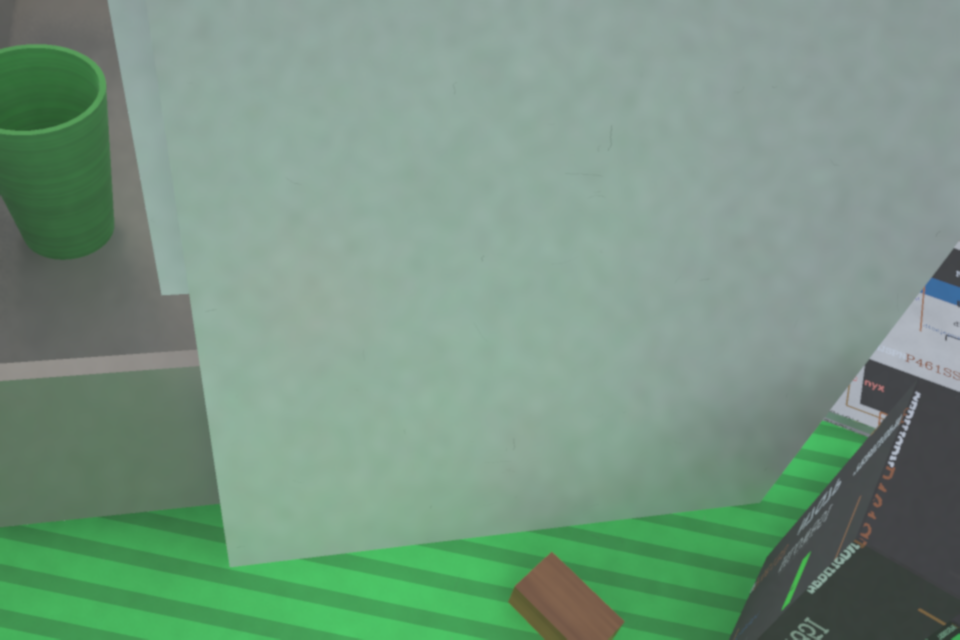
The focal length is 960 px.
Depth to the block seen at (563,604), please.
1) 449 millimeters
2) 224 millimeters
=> 1) 449 millimeters
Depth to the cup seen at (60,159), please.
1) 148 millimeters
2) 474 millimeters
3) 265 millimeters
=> 2) 474 millimeters
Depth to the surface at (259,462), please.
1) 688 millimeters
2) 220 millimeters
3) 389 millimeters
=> 3) 389 millimeters
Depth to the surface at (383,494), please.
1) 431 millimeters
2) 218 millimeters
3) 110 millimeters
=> 1) 431 millimeters
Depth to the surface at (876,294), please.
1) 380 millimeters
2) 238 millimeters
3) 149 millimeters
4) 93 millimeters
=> 1) 380 millimeters
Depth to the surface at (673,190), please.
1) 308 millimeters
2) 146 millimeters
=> 1) 308 millimeters
